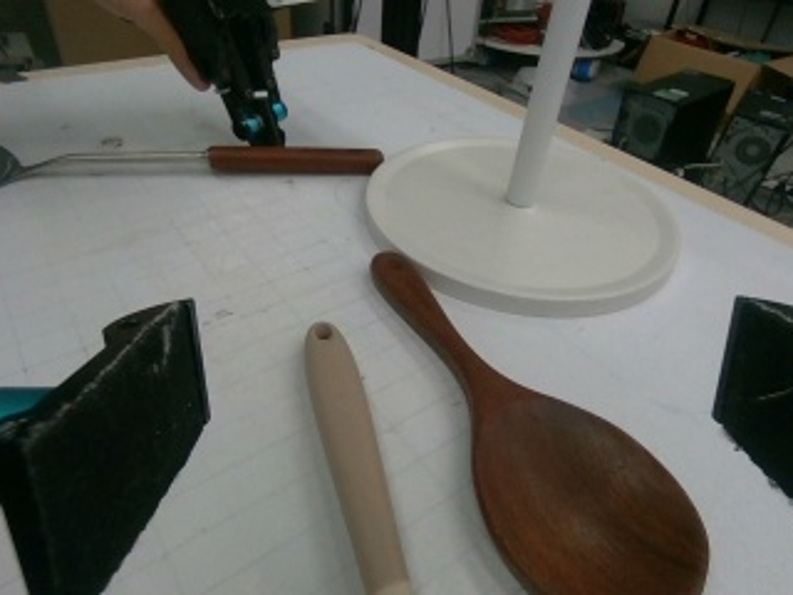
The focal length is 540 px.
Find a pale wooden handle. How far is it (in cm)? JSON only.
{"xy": [333, 378], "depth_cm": 22.7}
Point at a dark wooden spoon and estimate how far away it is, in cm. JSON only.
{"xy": [588, 514], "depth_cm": 18.7}
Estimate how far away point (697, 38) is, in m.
2.33
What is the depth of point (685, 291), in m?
0.32
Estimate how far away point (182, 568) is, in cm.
17.8
